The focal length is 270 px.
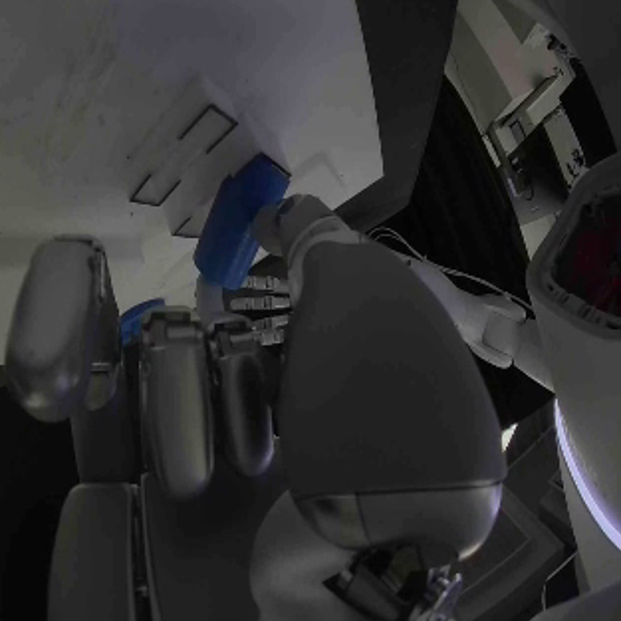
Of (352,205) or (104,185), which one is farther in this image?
(352,205)

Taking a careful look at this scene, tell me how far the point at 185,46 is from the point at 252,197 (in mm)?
66

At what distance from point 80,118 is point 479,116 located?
154.1cm

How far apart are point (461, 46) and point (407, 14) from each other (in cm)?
134.8

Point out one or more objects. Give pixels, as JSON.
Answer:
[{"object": "board", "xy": [108, 8]}]

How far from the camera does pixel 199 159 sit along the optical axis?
0.108m

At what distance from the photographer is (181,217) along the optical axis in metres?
0.133

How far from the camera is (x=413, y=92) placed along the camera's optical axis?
176 millimetres

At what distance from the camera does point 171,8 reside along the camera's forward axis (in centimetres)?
5.4

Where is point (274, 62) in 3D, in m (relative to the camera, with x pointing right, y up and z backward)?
(-0.013, 0.087, -0.097)

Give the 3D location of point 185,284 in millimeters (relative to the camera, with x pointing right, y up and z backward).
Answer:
(-146, 23, -291)

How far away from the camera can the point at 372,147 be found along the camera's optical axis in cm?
23.3

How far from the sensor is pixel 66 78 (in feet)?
0.157

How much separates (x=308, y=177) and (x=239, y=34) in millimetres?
129

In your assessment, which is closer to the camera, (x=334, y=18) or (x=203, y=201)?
(x=334, y=18)

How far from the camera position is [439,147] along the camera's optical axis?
1150 millimetres

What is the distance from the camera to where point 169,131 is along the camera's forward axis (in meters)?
0.089

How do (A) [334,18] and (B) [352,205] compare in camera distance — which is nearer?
(A) [334,18]
